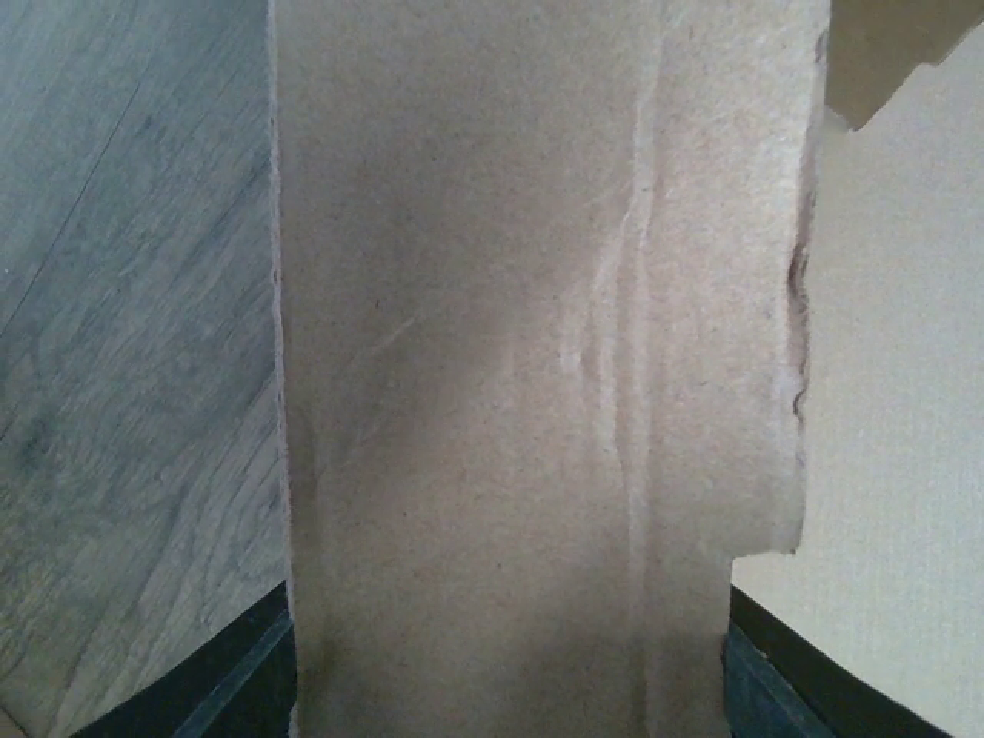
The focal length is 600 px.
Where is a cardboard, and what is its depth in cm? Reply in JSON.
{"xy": [545, 203], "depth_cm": 6.6}
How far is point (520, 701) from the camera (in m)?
0.07
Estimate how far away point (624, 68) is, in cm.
6.5
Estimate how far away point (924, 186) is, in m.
0.21
